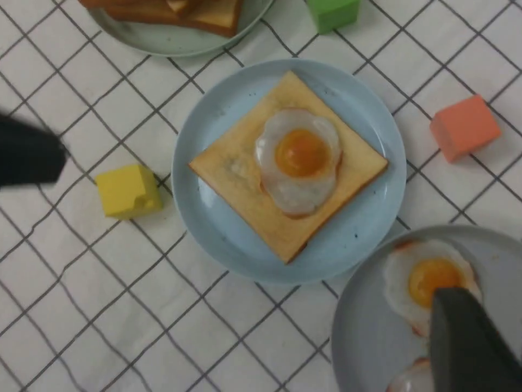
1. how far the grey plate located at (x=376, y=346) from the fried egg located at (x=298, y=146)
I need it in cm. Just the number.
16.6
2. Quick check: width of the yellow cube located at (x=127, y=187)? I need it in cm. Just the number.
4.4
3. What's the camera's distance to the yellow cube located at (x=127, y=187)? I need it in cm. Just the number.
38.3
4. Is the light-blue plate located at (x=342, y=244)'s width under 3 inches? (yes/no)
no
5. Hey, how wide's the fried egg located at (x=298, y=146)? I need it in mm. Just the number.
65
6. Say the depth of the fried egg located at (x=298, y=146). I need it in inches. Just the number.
15.0
